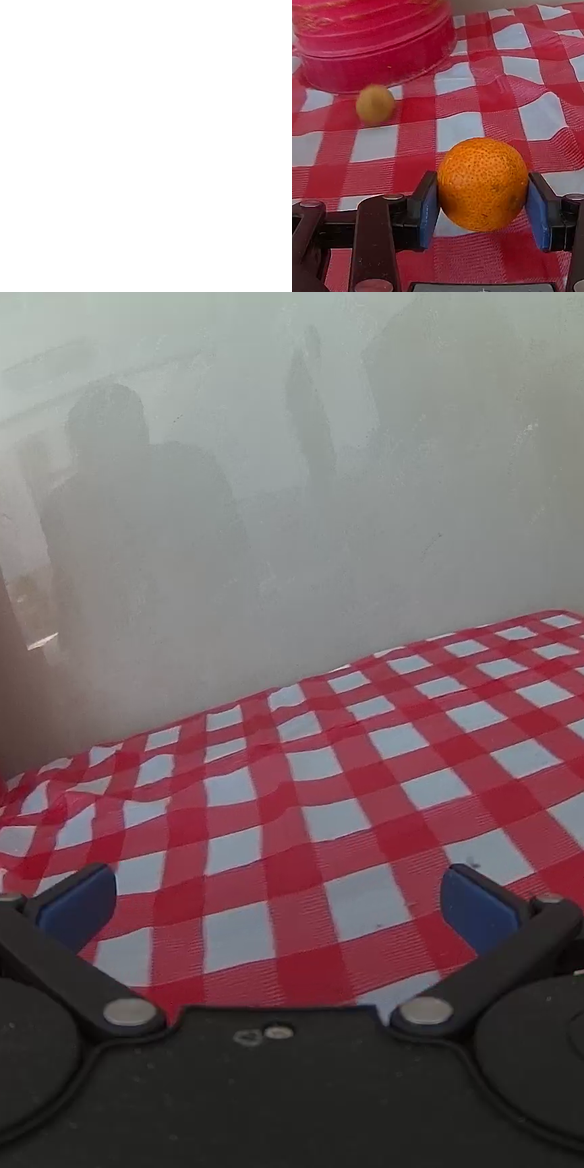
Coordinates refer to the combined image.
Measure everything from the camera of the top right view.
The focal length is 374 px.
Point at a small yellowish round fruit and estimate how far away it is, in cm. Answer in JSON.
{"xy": [374, 102], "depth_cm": 25.0}
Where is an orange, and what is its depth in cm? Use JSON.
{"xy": [483, 184], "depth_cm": 12.6}
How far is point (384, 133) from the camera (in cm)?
24.5
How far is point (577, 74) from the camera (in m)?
0.28
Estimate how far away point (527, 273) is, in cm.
14.9
